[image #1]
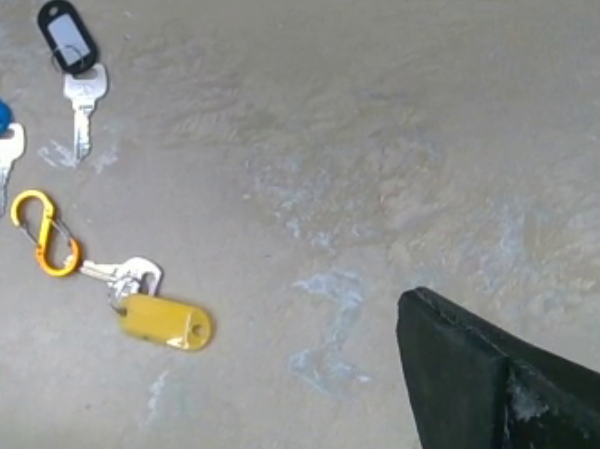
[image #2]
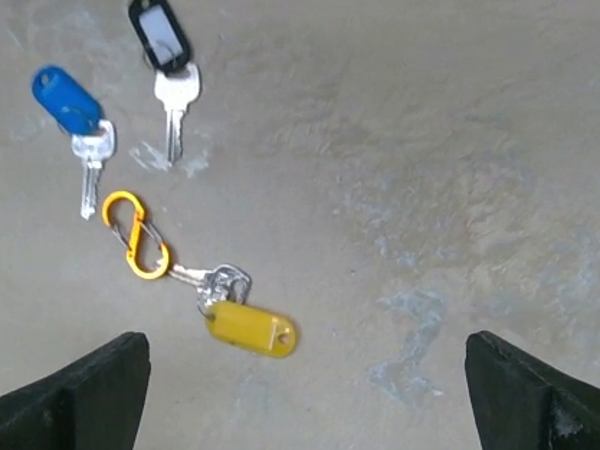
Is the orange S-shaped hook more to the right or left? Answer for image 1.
left

